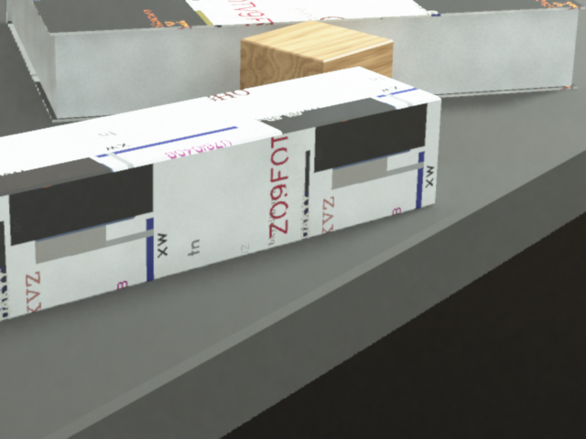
Question: Pixel <48, 266> and pixel <559, 70>: which of them is farther from the lens?
Answer: pixel <559, 70>

Question: Taking 10 inches as the threshold, is pixel <165, 98> beyond it from the camera? Yes or no?
Answer: yes

Question: Distance, pixel <559, 70> to pixel <165, 98> (inches)? Roughly is fine.
Answer: 6 inches

Question: I'm checking: pixel <249, 215> further than 32 inches from the camera? Yes or no?
Answer: no

